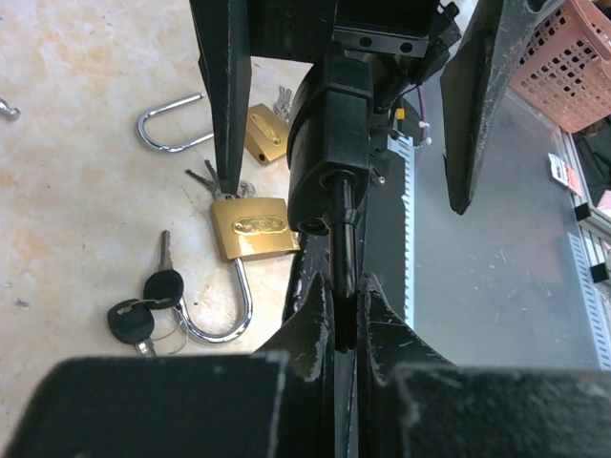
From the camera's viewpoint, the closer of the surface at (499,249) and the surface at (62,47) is the surface at (62,47).
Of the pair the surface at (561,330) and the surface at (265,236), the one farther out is the surface at (561,330).
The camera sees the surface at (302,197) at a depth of 14.6 centimetres.
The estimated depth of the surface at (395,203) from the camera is 46.2 centimetres.
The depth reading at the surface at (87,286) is 28.1 centimetres.
